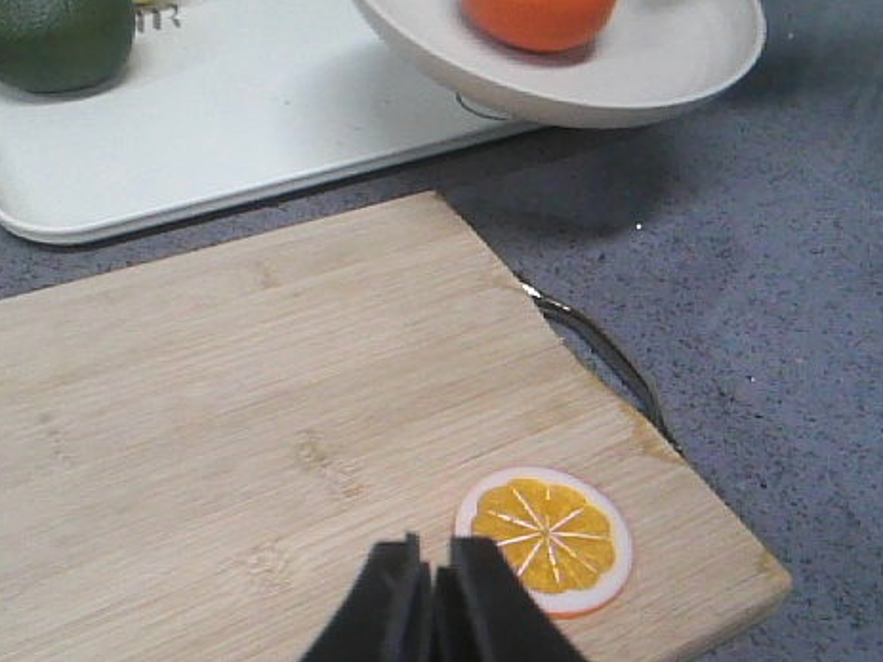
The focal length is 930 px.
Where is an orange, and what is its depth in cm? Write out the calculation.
Location: (542, 10)
Endpoints: (464, 10), (611, 10)
Size in the image = 611 - 464 = 147 px
True size ≈ 6.5 cm
Distance from the camera = focal length × true size / size in the image = 930 × 6.5 / 147 = 41.1 cm
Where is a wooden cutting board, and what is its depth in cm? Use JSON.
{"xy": [107, 491], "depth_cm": 31.1}
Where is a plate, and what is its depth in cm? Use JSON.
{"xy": [679, 42], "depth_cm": 44.0}
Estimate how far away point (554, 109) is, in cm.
37.1
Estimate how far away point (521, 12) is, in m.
0.41
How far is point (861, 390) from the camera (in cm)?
39.5
